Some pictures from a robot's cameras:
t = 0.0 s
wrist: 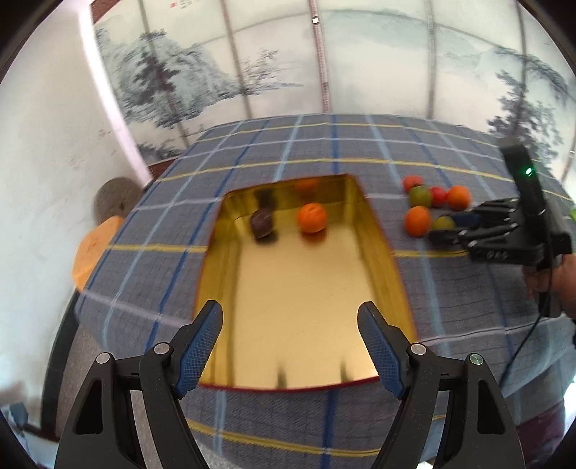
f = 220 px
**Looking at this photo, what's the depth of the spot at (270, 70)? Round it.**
Around 33 inches.

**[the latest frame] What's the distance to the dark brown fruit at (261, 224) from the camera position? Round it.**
Approximately 11 inches.

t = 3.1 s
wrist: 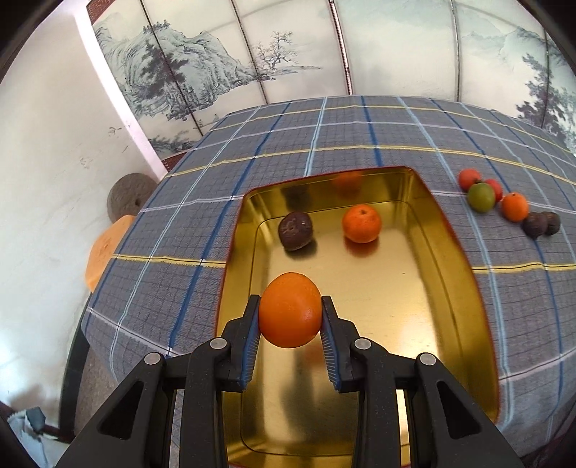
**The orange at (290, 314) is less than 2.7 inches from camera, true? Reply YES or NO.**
NO

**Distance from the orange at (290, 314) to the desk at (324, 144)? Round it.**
I'd say 13 inches.

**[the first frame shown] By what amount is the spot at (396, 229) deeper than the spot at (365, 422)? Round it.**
Estimated 5 inches.

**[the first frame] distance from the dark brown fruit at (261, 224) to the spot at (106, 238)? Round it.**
I get 31 inches.

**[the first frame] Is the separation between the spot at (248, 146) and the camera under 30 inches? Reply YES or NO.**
YES

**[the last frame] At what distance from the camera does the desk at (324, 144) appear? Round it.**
The camera is 14 inches from the desk at (324, 144).

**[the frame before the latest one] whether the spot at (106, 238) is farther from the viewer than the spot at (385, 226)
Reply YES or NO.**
YES

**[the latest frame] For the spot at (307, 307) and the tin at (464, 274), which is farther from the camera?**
The tin at (464, 274) is further away.

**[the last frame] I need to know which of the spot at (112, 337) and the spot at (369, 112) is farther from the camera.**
Probably the spot at (369, 112).

